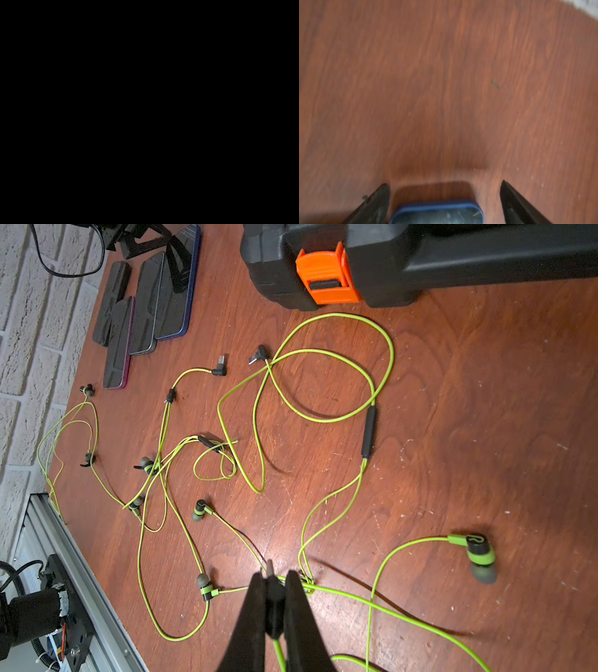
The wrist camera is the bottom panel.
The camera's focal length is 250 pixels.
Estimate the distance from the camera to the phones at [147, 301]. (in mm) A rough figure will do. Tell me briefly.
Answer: Looks like 357 millimetres.
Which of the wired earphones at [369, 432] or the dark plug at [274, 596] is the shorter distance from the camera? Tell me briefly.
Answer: The dark plug is nearer the lens.
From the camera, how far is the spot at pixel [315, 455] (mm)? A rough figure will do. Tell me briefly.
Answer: 212 millimetres.
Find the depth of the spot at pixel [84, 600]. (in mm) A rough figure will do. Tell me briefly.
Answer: About 354 millimetres from the camera.
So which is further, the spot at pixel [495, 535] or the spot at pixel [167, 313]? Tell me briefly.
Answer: It would be the spot at pixel [167, 313].
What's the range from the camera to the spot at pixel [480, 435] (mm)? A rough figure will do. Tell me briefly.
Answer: It's 163 millimetres away.
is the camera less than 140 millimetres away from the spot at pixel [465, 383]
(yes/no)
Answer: no
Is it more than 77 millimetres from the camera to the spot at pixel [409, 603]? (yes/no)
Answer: yes
